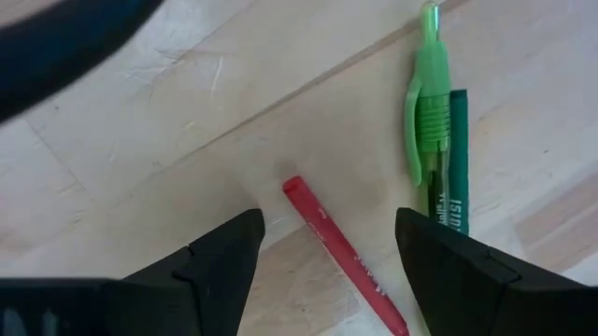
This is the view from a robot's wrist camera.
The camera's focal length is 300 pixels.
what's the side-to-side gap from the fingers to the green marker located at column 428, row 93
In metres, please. 0.028 metres right
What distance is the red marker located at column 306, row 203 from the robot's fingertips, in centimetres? 2.1 centimetres
